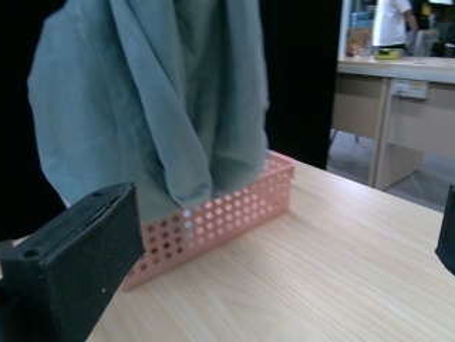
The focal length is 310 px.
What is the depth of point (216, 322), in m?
0.305
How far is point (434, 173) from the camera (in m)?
2.191
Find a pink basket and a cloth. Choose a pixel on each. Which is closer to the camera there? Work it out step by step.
Pink basket: pixel (181, 235), depth ≈ 36.6 cm
Cloth: pixel (148, 77), depth ≈ 20.2 cm
Depths: 20.2 < 36.6
Closer to the camera: cloth
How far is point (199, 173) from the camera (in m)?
0.255
